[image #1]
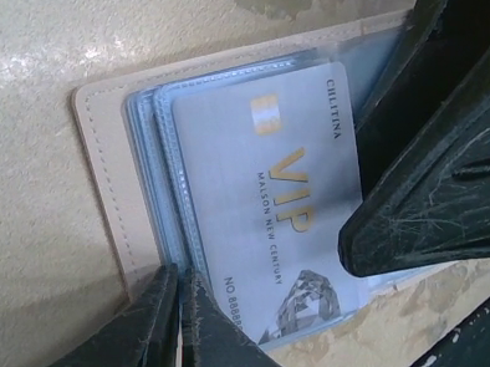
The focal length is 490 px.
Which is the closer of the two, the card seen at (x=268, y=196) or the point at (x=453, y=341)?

The card seen at (x=268, y=196) is the nearer one.

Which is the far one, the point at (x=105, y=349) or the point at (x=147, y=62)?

The point at (x=147, y=62), I'd say.

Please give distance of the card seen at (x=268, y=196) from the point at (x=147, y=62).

They're about 5.4 centimetres apart.

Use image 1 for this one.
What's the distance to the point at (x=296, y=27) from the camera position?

It's roughly 18.0 centimetres from the lens.

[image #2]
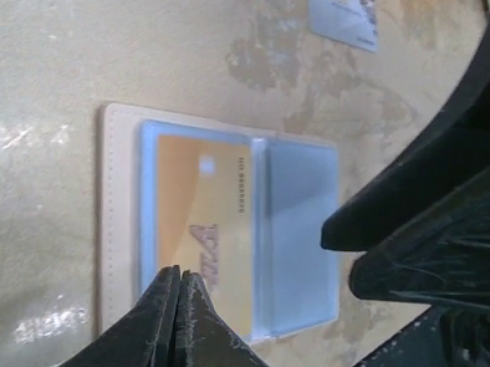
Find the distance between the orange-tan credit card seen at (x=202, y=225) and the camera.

Roughly 19.8 centimetres from the viewpoint.

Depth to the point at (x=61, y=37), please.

16.3 centimetres from the camera.

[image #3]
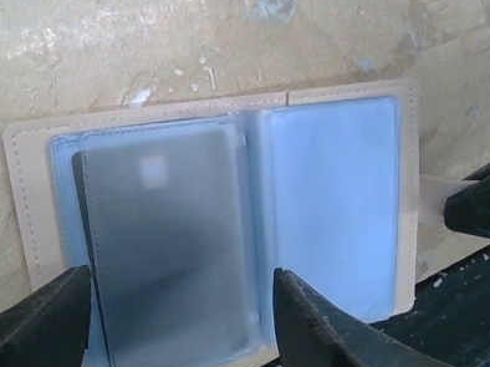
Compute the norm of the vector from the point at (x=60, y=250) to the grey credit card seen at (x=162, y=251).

Best guess: 3.5 centimetres.

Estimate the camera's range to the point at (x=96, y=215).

Roughly 15.9 centimetres from the viewpoint.

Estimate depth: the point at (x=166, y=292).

I'd estimate 17.0 centimetres.

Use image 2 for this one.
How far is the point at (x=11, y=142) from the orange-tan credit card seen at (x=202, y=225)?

roughly 8.1 centimetres

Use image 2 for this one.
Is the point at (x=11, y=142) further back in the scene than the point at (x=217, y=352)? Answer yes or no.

yes

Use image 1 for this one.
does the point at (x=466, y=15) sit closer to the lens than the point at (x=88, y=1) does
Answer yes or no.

no

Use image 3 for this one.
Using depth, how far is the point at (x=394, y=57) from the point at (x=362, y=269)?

roughly 9.1 centimetres

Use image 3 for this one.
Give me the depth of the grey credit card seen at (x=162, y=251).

About 16.8 centimetres from the camera.

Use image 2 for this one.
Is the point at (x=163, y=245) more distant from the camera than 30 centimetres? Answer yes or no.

no

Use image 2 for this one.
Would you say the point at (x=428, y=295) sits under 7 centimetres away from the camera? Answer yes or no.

no

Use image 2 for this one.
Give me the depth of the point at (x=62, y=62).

The point at (x=62, y=62) sits about 16.3 centimetres away.

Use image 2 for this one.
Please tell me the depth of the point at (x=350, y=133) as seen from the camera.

The camera is 31.4 centimetres from the point at (x=350, y=133).

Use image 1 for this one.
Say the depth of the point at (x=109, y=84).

That's 13.6 centimetres.

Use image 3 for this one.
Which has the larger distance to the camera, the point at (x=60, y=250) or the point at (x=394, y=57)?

The point at (x=394, y=57) is deeper.

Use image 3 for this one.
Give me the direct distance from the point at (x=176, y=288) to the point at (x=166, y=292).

About 0.4 centimetres, straight-line.

